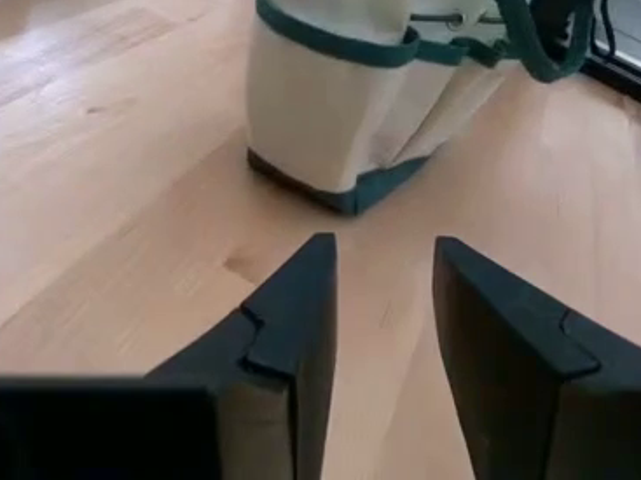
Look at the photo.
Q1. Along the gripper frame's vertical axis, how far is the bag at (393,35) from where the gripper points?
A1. 2.2 cm up

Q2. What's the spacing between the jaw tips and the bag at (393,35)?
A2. 15.2 cm

